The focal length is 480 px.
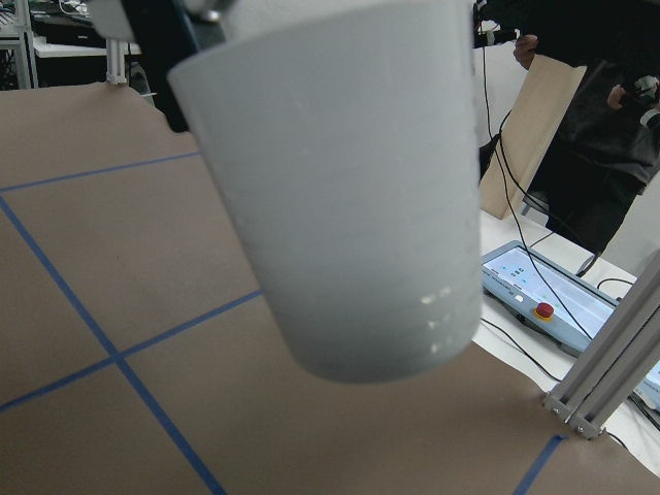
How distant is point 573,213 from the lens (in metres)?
1.426

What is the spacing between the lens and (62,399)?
0.485 metres

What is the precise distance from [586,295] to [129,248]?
881mm

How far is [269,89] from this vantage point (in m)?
0.089

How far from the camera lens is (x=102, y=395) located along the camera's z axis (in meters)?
0.499

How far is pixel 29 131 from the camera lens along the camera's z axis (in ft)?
2.992

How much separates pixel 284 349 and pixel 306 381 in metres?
0.054

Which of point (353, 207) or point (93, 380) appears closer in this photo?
point (353, 207)

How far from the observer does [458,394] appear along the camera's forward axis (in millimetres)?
599

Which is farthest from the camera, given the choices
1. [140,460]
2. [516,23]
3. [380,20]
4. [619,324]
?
[516,23]

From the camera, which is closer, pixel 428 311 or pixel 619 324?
pixel 428 311

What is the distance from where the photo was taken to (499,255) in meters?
1.055

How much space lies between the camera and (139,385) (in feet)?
1.703

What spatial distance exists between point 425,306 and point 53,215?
0.760 meters

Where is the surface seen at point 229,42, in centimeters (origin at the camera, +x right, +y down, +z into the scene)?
(-1.9, -3.7, 8.8)

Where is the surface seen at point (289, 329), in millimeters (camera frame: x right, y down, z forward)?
(-11, 22, 128)

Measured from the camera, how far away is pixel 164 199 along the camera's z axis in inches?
32.36

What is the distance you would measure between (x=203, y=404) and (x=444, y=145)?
48.3 cm

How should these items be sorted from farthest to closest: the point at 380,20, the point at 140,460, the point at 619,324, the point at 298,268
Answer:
1. the point at 619,324
2. the point at 140,460
3. the point at 298,268
4. the point at 380,20

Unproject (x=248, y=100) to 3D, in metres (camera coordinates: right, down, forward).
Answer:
(-0.016, -0.028, 0.091)

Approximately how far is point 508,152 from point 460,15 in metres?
1.200

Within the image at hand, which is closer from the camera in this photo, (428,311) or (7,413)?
(428,311)

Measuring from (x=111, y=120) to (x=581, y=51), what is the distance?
1028mm
